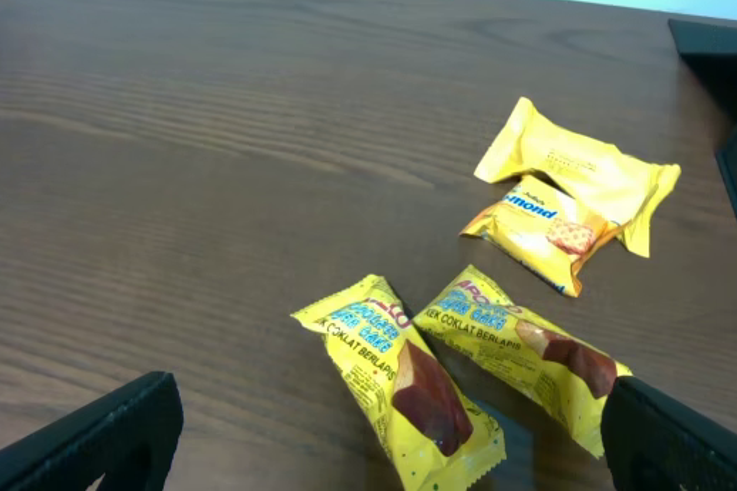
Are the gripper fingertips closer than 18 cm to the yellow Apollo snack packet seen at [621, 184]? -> no
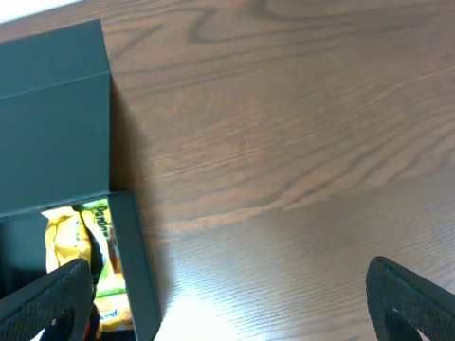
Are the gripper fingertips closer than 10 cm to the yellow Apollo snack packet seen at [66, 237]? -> no
